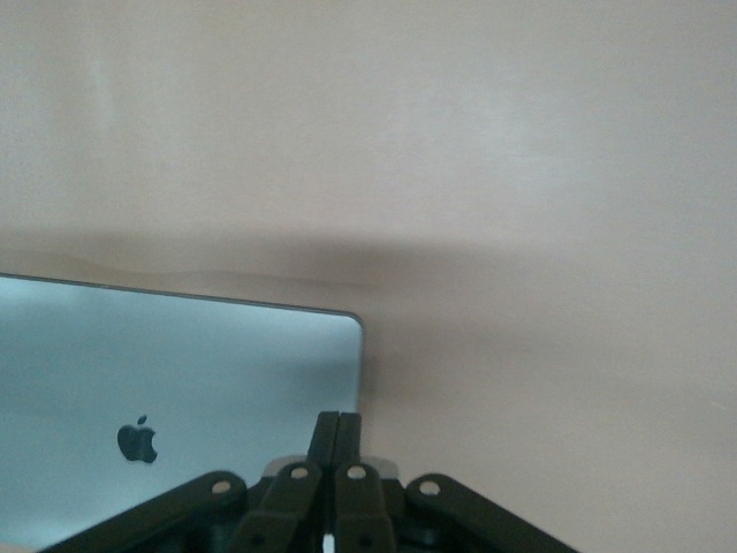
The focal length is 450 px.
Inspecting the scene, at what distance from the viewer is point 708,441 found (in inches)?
11.09

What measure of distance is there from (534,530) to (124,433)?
0.306 metres

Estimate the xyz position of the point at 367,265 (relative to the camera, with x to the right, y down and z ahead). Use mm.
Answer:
(-2, -8, 284)

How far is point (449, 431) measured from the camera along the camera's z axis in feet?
0.977

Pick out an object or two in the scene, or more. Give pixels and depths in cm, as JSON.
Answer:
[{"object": "lid", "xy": [174, 369], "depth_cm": 29.9}]

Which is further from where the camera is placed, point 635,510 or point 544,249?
point 635,510

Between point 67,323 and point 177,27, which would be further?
point 67,323

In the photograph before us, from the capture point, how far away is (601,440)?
0.947 feet

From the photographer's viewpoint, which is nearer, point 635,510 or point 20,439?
point 635,510

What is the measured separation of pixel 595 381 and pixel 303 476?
232mm

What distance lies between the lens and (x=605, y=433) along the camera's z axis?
28.8 centimetres

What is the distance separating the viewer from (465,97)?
0.860ft

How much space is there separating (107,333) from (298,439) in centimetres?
14.8

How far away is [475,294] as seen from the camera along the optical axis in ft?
0.921

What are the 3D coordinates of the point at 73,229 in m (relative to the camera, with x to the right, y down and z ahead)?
(-0.203, -0.033, 0.301)

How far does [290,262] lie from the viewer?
28.9 cm

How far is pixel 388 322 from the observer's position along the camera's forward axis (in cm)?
28.9

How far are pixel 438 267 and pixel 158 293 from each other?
18.5 cm
